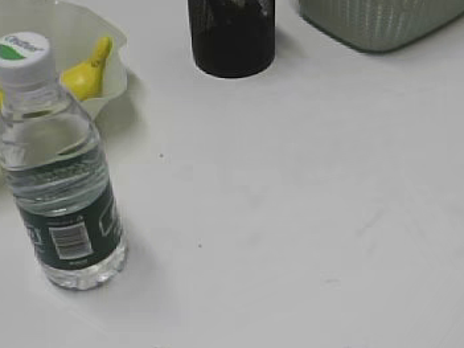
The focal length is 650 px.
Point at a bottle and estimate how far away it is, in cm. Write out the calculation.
Location: (57, 184)
Endpoints: (6, 176), (101, 144)
Span in the image = √((101 - 6)² + (176 - 144)²) = 100 px
True span ≈ 5.5 cm
Distance from the camera = focal length × true span / span in the image = 650 × 5.5 / 100 = 35.8 cm
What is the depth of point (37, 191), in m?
0.364
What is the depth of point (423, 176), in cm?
49.9
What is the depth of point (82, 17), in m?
0.578
